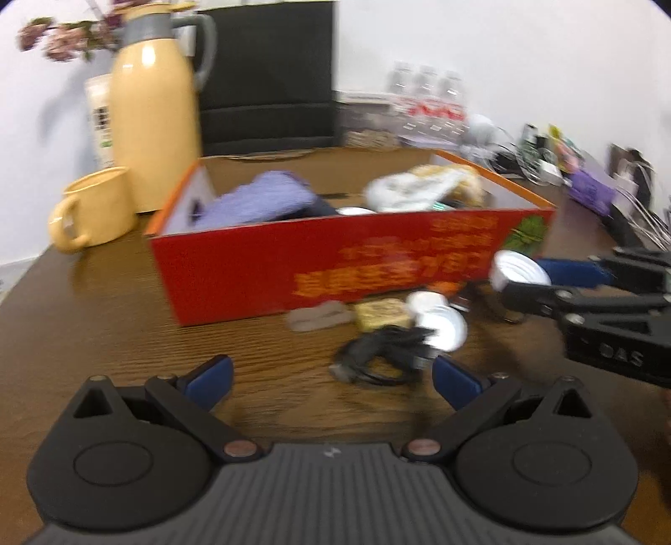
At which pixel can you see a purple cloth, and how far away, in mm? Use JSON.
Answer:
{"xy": [260, 201], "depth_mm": 226}

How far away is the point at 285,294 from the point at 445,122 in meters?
0.604

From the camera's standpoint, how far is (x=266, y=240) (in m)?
0.176

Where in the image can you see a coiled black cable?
(380, 356)

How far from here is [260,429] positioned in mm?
142

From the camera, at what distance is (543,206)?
245 millimetres

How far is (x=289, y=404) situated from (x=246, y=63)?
530 mm

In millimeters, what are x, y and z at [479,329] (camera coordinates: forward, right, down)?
(205, 104, 35)

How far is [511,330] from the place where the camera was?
0.203 m

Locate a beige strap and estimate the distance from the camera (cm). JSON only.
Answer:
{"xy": [319, 317], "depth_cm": 21.0}

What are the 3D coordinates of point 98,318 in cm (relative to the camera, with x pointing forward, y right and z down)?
(20.3, -19.3, 3.1)

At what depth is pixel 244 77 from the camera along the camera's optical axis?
44.2cm

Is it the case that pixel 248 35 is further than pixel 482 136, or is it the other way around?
pixel 482 136

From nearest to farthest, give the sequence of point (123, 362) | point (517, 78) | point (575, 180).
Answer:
point (123, 362) → point (575, 180) → point (517, 78)

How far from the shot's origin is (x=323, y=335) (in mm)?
200

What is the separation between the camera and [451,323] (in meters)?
0.188

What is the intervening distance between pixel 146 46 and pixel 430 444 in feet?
1.617

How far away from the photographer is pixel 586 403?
2.52 inches

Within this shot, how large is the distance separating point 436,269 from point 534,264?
0.076 m

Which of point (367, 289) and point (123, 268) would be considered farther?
point (123, 268)
